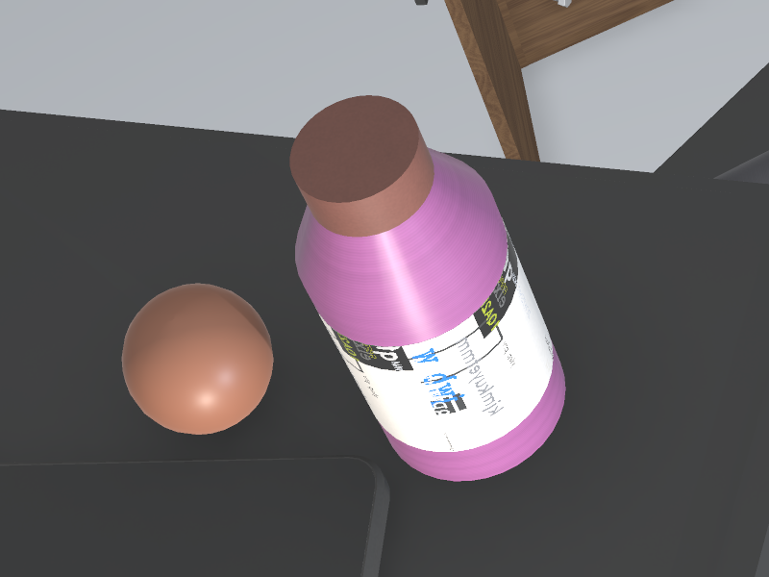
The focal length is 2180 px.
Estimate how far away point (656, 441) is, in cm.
54.4
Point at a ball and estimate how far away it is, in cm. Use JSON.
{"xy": [197, 359], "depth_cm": 55.5}
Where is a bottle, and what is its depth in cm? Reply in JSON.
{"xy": [423, 292], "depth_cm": 49.2}
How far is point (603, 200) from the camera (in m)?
0.591
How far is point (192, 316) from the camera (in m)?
0.558
